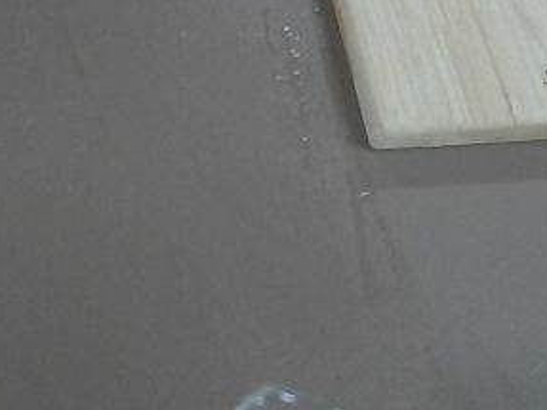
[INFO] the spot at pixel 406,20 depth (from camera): 0.419 m
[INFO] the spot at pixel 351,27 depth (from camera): 0.415 m
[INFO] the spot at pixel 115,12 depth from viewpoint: 0.412 m
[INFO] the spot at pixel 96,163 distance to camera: 0.374 m
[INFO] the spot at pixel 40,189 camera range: 0.364 m
